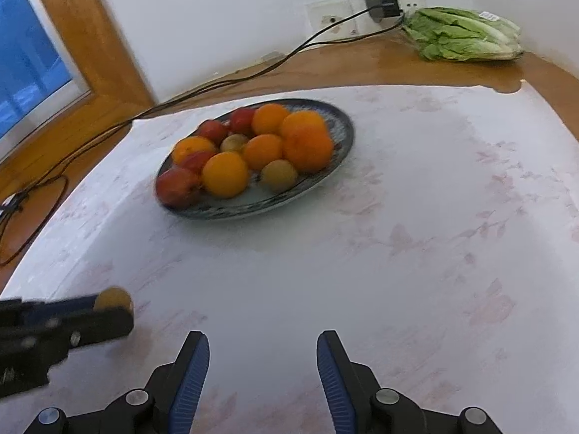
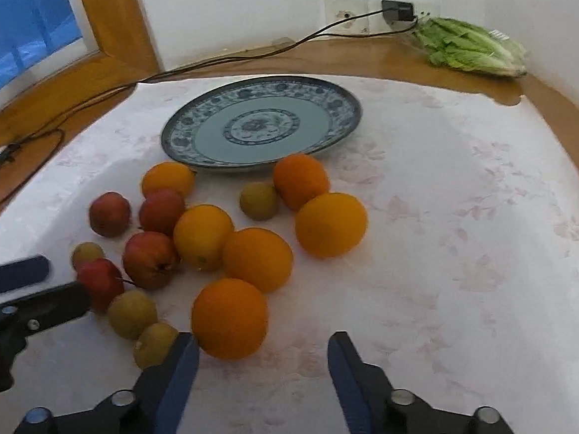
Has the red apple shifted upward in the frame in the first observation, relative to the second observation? yes
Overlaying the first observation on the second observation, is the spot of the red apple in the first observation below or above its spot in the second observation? above
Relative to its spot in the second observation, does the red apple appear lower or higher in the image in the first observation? higher
